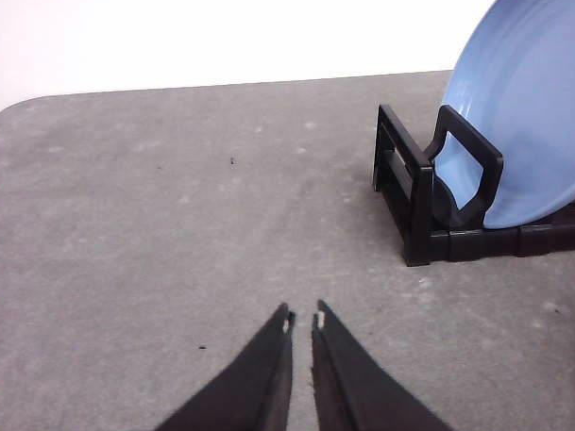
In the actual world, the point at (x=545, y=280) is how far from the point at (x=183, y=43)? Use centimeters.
61.3 centimeters.
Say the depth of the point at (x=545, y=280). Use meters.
0.288 meters.
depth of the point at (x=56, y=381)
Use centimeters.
24.7 centimeters.
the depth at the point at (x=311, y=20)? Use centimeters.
67.3 centimeters.
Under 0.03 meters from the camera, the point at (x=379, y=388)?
No.
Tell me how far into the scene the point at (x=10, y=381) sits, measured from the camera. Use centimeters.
24.9 centimeters.
